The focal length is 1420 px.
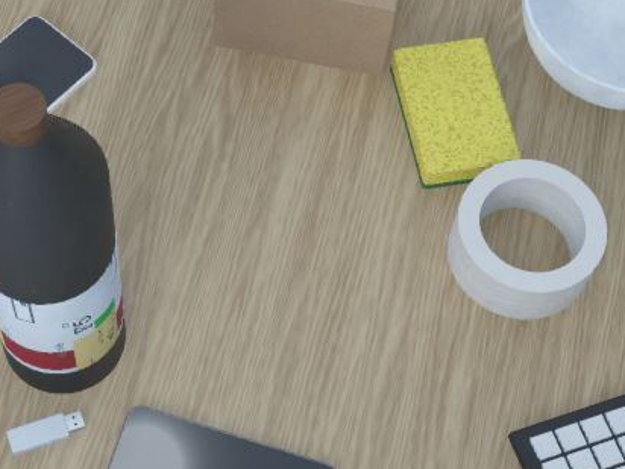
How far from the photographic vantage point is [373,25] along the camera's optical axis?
1070mm

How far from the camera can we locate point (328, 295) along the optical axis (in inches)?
41.00

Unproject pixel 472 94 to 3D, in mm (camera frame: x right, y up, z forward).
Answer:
(122, 107, 1096)

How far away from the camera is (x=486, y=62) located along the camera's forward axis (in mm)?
1111

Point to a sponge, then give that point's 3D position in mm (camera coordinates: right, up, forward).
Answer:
(452, 111), at (106, 93, 1088)

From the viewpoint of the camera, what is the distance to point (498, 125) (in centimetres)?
108.6

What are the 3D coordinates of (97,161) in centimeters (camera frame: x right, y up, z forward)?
(-12.2, 4.1, 80.0)

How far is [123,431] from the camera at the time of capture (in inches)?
38.36

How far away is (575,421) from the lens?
3.273ft

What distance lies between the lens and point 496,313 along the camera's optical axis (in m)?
1.044

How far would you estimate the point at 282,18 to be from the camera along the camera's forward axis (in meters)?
1.083

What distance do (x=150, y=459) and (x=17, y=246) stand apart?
0.790ft
